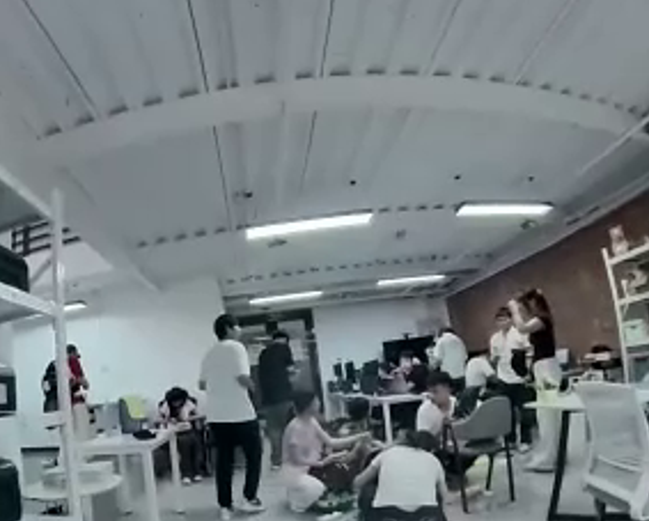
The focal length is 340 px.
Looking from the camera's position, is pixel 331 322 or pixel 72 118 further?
pixel 331 322

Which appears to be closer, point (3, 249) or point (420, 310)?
point (3, 249)

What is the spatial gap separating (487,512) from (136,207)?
152.25 inches

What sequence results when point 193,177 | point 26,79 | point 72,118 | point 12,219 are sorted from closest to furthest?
point 12,219
point 26,79
point 72,118
point 193,177

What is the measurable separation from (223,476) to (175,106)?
273.3cm

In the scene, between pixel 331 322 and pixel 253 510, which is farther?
pixel 331 322

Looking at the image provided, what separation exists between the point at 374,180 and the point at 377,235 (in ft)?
4.137

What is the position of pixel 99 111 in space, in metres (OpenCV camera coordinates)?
(-1.338, -1.074, 1.984)

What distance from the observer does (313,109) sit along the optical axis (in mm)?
2371

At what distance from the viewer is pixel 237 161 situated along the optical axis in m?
2.979

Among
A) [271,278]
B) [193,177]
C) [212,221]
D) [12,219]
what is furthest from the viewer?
[271,278]

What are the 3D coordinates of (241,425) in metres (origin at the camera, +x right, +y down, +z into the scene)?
(-0.572, 1.247, 2.419)

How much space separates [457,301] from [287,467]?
432.7 centimetres

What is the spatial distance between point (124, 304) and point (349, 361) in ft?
10.424

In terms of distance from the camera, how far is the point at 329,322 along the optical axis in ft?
16.201

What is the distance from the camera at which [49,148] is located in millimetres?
1944

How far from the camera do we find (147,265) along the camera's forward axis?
416.2 cm

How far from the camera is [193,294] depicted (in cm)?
440.3

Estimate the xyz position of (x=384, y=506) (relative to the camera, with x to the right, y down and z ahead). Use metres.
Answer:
(0.409, 1.232, 1.622)

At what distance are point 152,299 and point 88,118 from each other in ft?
9.242

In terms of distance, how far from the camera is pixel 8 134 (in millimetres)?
1706

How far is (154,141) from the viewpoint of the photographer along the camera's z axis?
2406 mm

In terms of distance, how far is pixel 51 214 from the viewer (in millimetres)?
1154
